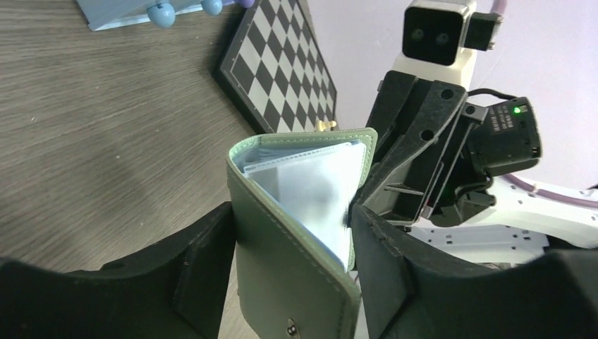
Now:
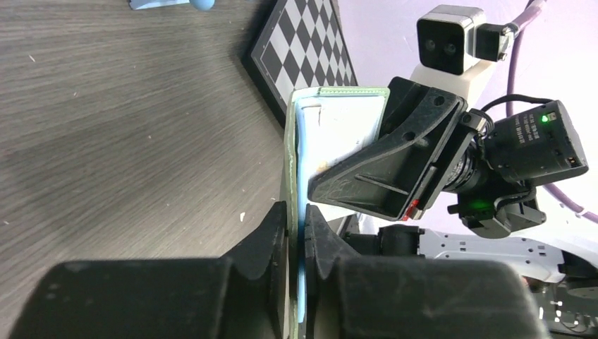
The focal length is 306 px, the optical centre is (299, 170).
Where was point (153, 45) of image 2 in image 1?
[116, 65]
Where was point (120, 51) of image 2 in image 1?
[81, 73]
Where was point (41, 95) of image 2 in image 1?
out of view
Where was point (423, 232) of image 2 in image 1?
[409, 230]
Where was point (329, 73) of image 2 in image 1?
[305, 80]
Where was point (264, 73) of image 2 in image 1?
[236, 85]
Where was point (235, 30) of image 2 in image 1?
[203, 44]
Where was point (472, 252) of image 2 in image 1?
[459, 244]
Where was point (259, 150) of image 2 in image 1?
hidden
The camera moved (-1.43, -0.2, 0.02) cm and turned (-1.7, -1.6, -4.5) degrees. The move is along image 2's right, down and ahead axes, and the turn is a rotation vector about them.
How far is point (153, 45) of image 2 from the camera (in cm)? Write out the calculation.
Match in image 1: (116, 65)
Lens distortion: small
Without the rotation = (116, 65) rotated by (1.7, 1.6, 4.5) degrees = (134, 43)
Disparity in x = 134 − 153 = -19 px
Pixels from centre = 134 − 299 = -165 px
Depth = (focal length × move right − pixels from centre × move ahead) / disparity = (306 × (-1.43) − (-165) × 0.02) / (-19) = (-437.58 − (-3.3)) / (-19) = -434.28 / (-19) = 22.9 cm
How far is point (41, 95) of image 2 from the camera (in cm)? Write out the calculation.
Match in image 1: out of view, so can't triangulate
Depth ≈ 16.2 cm
